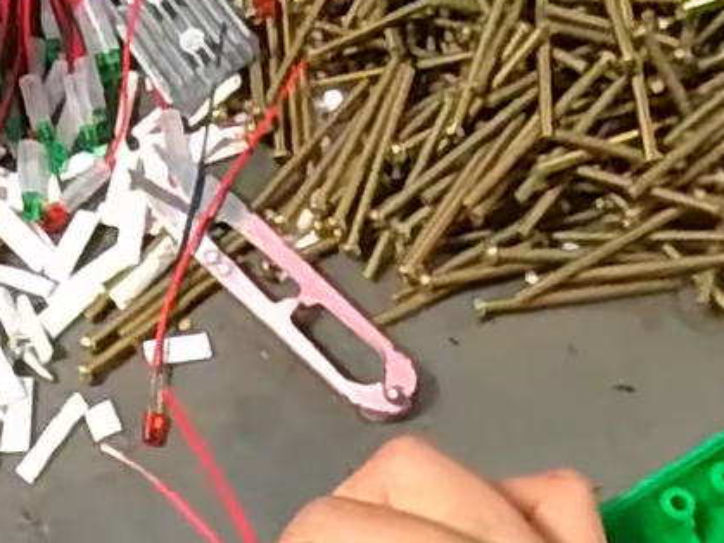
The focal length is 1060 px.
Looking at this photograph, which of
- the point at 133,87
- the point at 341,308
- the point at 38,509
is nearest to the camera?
the point at 38,509

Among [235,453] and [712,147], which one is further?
[712,147]

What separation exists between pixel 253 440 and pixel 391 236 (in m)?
0.069

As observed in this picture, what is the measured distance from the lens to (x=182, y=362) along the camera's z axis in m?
0.283

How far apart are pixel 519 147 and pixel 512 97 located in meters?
0.015

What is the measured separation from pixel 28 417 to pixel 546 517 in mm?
137

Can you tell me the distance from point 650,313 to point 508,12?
0.301ft

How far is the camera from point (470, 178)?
0.979ft

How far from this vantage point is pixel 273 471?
272 millimetres

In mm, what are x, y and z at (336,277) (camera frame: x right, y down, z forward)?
(-8, 2, 301)

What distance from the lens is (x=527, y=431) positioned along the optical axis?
0.285 metres

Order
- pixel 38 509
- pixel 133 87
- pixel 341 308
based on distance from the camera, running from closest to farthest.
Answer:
pixel 38 509 < pixel 341 308 < pixel 133 87

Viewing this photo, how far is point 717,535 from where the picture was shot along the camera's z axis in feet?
0.824

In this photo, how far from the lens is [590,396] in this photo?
0.288 metres

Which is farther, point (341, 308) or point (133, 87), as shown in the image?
point (133, 87)

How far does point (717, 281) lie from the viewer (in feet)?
1.008

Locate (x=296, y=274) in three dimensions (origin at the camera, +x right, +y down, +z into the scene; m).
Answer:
(-0.018, 0.001, 0.294)

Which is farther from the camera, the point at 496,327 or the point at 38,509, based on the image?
the point at 496,327

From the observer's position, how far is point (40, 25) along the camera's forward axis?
333mm

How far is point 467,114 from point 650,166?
0.164 feet

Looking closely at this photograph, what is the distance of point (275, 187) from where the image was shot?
31.0 centimetres

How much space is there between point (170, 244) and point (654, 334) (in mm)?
133

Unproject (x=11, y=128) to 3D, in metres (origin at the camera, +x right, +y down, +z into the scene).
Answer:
(-0.106, -0.043, 0.310)
